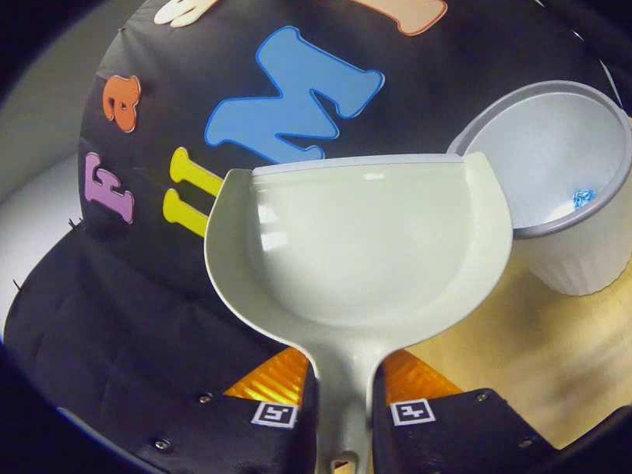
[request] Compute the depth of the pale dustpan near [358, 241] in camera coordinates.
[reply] around 165mm
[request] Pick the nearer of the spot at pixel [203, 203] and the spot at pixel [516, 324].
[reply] the spot at pixel [516, 324]
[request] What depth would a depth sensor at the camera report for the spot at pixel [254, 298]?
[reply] around 156mm
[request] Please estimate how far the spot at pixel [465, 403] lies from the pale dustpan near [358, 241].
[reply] around 128mm
